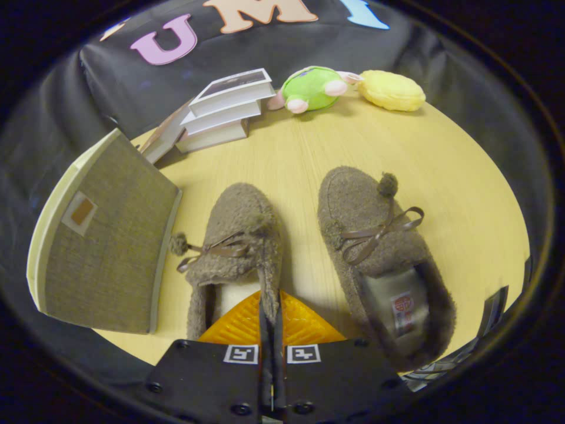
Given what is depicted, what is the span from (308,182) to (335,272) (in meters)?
0.145

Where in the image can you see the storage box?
[106,248]

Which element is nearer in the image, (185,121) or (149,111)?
(185,121)

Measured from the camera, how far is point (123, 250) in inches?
6.57

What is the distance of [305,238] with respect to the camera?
0.227 m

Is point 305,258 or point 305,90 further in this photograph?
point 305,90

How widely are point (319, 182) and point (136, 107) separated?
37.67 inches

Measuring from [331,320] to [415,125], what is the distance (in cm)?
44.6

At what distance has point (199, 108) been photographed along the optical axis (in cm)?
29.7

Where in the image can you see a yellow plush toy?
(391, 90)

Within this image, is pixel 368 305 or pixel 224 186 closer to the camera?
pixel 368 305

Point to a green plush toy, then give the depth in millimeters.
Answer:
(310, 89), 303 millimeters

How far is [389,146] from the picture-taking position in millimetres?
284

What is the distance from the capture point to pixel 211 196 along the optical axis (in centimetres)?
29.2

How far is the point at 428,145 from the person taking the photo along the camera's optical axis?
273 mm

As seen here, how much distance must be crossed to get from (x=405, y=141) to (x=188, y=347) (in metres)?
0.419

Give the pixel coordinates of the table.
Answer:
(469, 194)

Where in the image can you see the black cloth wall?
[128, 82]

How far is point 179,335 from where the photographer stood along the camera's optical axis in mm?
173

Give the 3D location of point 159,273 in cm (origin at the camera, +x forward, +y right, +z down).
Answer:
(22.1, -17.5, 9.9)

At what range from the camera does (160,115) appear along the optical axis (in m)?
0.662

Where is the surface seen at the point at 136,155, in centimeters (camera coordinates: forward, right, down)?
(19.6, -19.6, -9.1)
